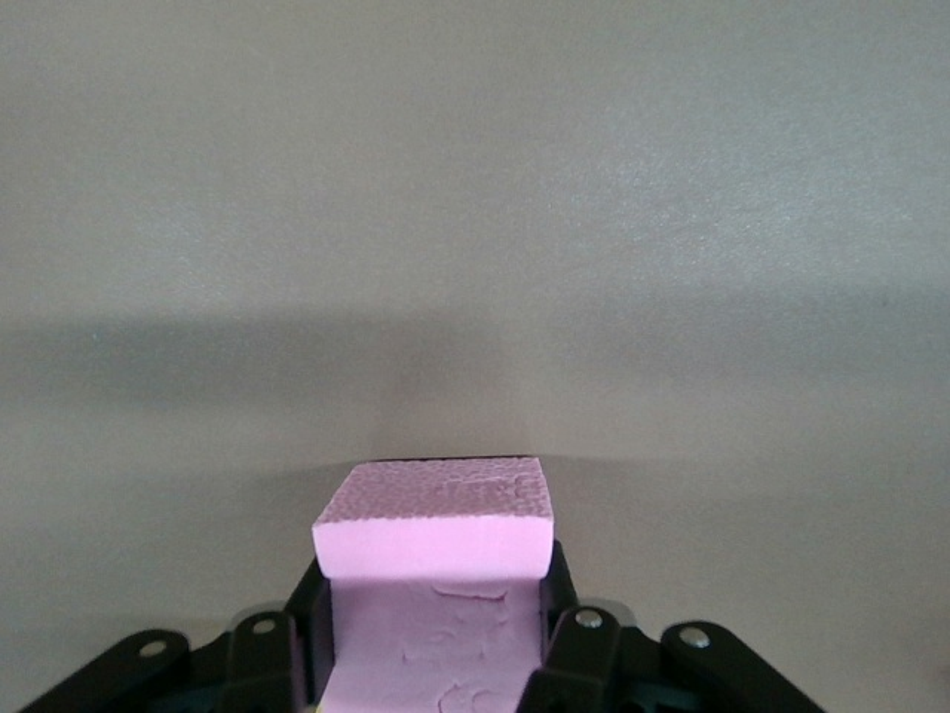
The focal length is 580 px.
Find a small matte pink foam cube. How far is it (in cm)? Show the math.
Location: (463, 519)
Endpoints: (318, 519), (552, 519)
Size in the image = 552 - 318 = 234 px
Real size ≈ 5.6 cm
Distance from the camera = focal length × real size / size in the image = 580 × 5.6 / 234 = 13.9 cm
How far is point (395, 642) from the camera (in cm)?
13.3
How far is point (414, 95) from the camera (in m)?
0.18
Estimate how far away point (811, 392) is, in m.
0.19
